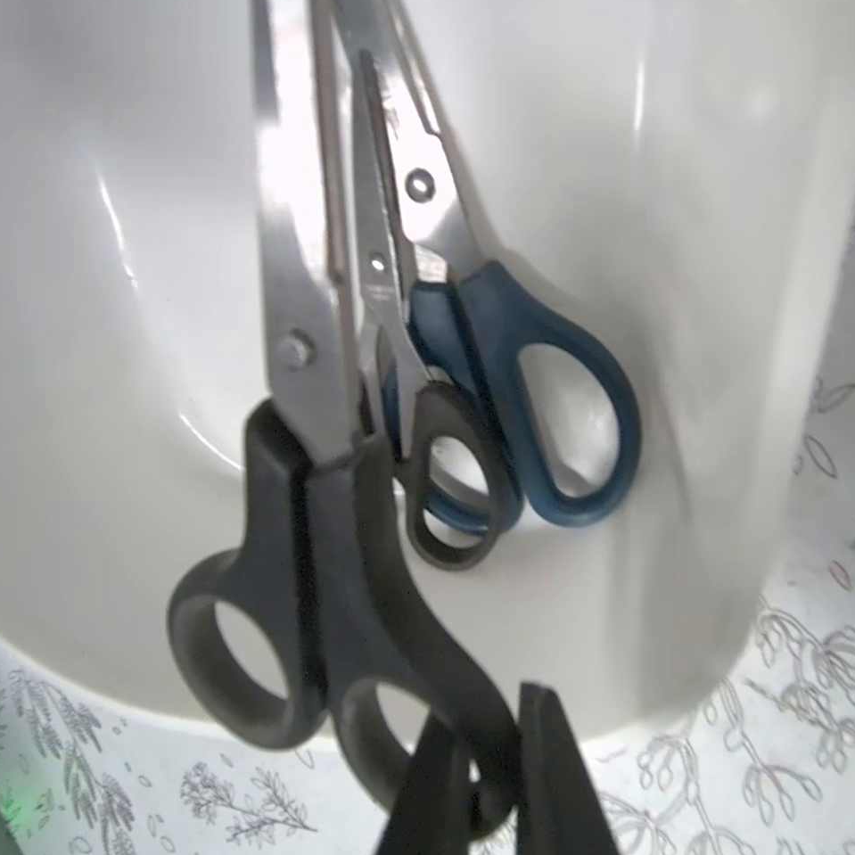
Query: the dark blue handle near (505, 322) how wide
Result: approx. 3.1 cm
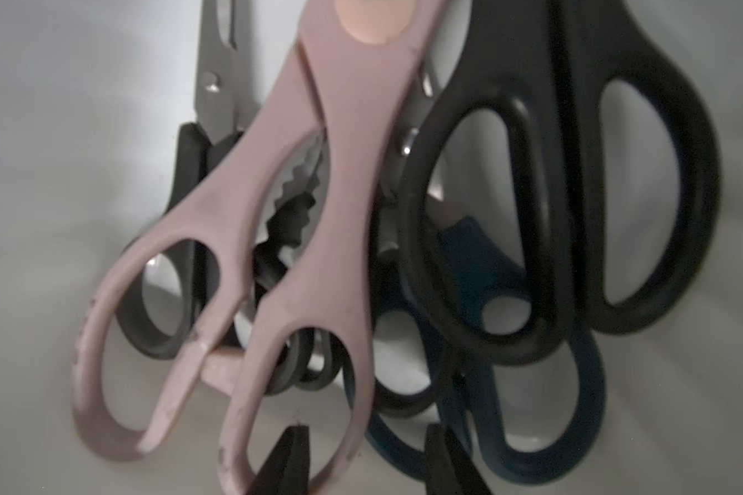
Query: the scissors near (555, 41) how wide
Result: approx. 6.1 cm
